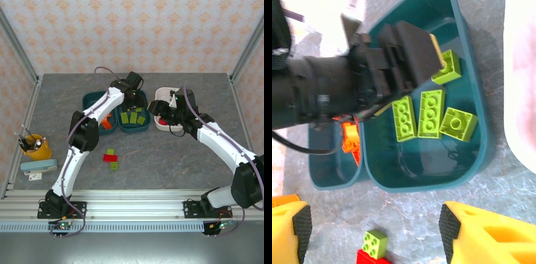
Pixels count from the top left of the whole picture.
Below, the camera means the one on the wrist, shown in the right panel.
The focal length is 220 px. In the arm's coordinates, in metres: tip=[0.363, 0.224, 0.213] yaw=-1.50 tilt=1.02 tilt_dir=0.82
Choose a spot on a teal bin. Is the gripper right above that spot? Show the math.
Teal bin: pixel (486, 148)
Going straight down, the gripper lands at: (514, 191)
Gap right in the picture ≈ 0.002 m
Gap up in the picture ≈ 0.038 m
Picture right, in the arm's axes = (cos(yaw), sin(yaw)) = (cos(-1.50), sin(-1.50)) = (0.071, -0.997)
Picture up, in the arm's axes = (-sin(yaw), cos(yaw)) = (0.997, 0.071)
Move = gap right · picture right + gap up · picture up = 0.002 · (0.071, -0.997) + 0.038 · (0.997, 0.071) = (0.038, 0.001) m
Target = tip + move = (0.363, 0.224) + (0.038, 0.001) = (0.401, 0.225) m
Distance to move = √(0.038² + 0.001²) = 0.038 m
Lined up (within 0.02 m)? 0.038 ≥ 0.02, so no
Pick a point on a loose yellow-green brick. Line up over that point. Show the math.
Loose yellow-green brick: pixel (375, 242)
Going straight down, the gripper lands at: (514, 191)
Gap right in the picture ≈ -0.189 m
Gap up in the picture ≈ -0.082 m
Picture right, in the arm's axes = (cos(yaw), sin(yaw)) = (cos(-1.50), sin(-1.50)) = (0.071, -0.997)
Picture up, in the arm's axes = (-sin(yaw), cos(yaw)) = (0.997, 0.071)
Move = gap right · picture right + gap up · picture up = -0.189 · (0.071, -0.997) + (-0.082) · (0.997, 0.071) = (-0.095, 0.183) m
Target = tip + move = (0.363, 0.224) + (-0.095, 0.183) = (0.268, 0.407) m
Distance to move = √((-0.095)² + 0.183²) = 0.206 m
Lined up already (within 0.02 m)? 0.206 ≥ 0.02, so no
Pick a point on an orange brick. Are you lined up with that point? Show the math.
Orange brick: pixel (350, 135)
Going straight down, the gripper lands at: (514, 191)
Gap right in the picture ≈ -0.238 m
Gap up in the picture ≈ 0.090 m
Picture right, in the arm's axes = (cos(yaw), sin(yaw)) = (cos(-1.50), sin(-1.50)) = (0.071, -0.997)
Picture up, in the arm's axes = (-sin(yaw), cos(yaw)) = (0.997, 0.071)
Move = gap right · picture right + gap up · picture up = -0.238 · (0.071, -0.997) + 0.090 · (0.997, 0.071) = (0.073, 0.244) m
Target = tip + move = (0.363, 0.224) + (0.073, 0.244) = (0.436, 0.468) m
Distance to move = √(0.073² + 0.244²) = 0.255 m
Lined up (within 0.02 m)? 0.255 ≥ 0.02, so no
